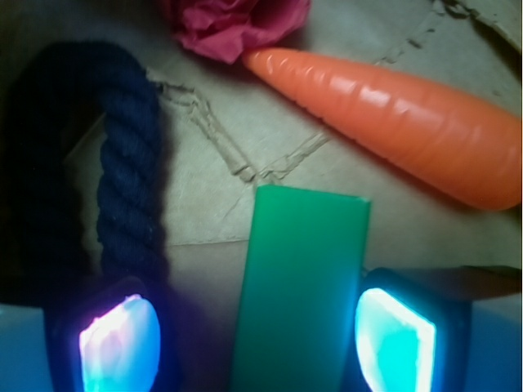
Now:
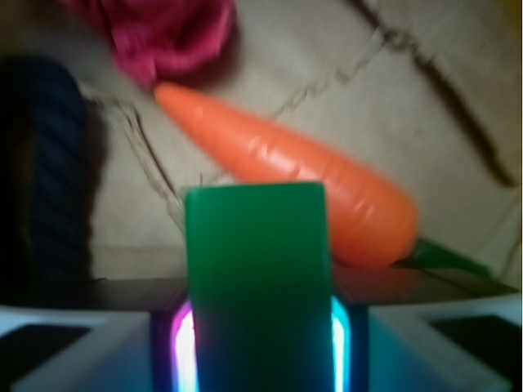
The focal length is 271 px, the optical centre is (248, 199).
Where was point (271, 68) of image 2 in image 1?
[341, 41]
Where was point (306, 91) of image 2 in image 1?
[383, 62]
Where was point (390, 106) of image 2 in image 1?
[465, 70]
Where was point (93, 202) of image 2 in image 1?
[166, 198]
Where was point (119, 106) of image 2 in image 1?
[187, 92]
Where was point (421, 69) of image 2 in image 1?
[482, 34]
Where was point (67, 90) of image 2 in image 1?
[138, 72]
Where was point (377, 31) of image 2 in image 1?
[437, 2]
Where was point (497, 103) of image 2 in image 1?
out of view
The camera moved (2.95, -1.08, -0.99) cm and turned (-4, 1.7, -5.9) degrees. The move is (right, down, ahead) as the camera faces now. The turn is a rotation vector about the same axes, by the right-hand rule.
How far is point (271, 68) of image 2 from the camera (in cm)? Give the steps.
Match in image 1: (341, 41)
Lens distortion: too large to triangulate
Depth ≈ 10.5 cm
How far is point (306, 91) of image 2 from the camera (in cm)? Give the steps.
Match in image 1: (383, 62)
Lens distortion: too large to triangulate
Depth ≈ 10.4 cm
